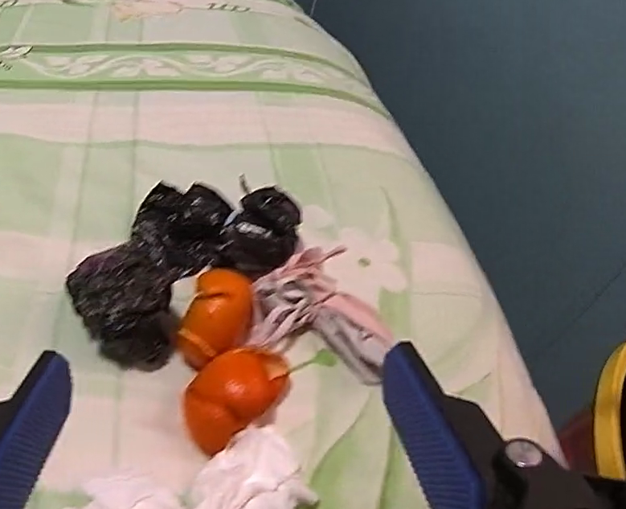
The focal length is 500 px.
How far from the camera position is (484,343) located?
36.9 cm

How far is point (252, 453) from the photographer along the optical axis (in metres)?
0.25

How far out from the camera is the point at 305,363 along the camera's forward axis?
1.046ft

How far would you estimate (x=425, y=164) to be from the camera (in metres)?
1.13

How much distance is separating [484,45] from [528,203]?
0.34m

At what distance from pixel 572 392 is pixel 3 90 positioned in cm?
90.9

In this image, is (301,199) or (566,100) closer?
(301,199)

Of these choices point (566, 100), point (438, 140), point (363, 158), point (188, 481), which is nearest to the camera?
point (188, 481)

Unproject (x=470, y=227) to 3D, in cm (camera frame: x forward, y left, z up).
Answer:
(98.6, -32.8, 5.1)

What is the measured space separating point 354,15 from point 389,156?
3.671ft

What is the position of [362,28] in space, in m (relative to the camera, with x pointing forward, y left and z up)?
(1.372, -0.169, 0.670)

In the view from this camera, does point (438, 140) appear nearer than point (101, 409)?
No

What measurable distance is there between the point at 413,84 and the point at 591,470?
101.9 centimetres

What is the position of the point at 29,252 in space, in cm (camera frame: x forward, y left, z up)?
(32.0, 20.7, -0.1)

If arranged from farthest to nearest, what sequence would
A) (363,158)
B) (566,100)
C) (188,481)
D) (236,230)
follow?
(566,100), (363,158), (236,230), (188,481)

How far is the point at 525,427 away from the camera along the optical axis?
337 mm

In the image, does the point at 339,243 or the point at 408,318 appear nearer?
the point at 408,318

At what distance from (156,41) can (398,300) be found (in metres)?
0.43

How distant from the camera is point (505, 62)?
85.4 centimetres

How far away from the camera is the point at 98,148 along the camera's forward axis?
412 mm

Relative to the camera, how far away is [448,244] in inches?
17.26

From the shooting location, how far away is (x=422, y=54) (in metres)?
1.11

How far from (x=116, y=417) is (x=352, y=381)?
0.15 metres
